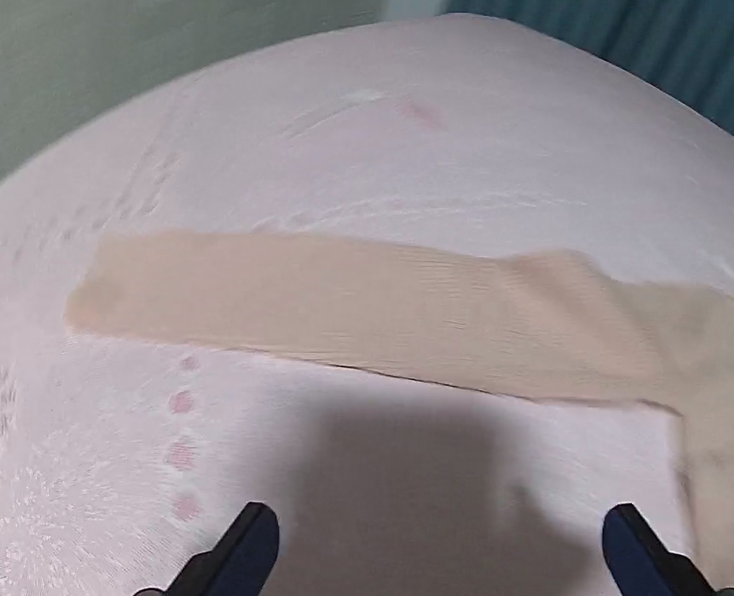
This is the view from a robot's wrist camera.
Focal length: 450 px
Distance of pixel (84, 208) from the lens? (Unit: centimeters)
29.2 cm.

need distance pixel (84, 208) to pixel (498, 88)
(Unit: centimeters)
54.3 cm.

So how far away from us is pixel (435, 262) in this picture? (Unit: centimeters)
28.2 cm.

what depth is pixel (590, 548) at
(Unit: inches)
6.3 in.

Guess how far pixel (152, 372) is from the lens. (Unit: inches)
7.9 in.

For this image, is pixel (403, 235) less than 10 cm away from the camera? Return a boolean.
False

